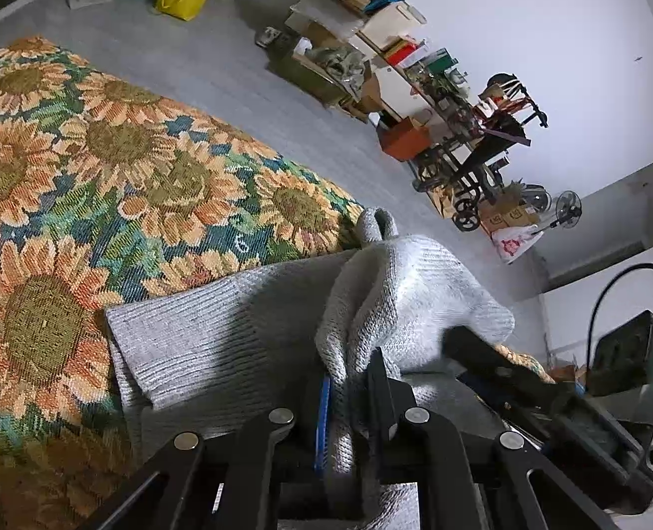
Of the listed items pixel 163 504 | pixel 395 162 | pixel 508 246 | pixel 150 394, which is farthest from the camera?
pixel 508 246

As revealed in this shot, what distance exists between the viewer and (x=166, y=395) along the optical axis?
0.120 metres

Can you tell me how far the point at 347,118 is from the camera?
178.9 centimetres

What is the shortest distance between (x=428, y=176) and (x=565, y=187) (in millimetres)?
1585

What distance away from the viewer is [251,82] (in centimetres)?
134.6

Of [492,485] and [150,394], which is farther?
[150,394]

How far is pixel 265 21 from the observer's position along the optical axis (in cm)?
158.9

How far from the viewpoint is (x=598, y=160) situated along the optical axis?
1.884 metres

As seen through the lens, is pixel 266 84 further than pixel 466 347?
Yes

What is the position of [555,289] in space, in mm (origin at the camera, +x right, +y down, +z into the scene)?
(2745, 271, 2970)

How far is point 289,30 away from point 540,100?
74.22 inches

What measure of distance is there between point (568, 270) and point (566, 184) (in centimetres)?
143.5

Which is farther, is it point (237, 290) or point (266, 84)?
point (266, 84)

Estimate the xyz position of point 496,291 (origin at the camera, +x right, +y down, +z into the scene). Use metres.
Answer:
(1.401, 0.209, 2.266)

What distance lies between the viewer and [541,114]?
4.453ft

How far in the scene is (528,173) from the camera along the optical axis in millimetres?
2242

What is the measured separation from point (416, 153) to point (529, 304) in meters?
2.229

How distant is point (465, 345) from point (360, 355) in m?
0.101

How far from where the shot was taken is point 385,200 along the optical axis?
5.457 feet

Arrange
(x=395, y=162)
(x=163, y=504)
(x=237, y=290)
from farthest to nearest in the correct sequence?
(x=395, y=162) > (x=237, y=290) > (x=163, y=504)

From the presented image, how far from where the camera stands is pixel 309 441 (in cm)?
7.0

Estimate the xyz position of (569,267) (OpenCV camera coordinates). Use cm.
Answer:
(306.2, -0.1, 302.9)

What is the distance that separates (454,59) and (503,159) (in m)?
0.854
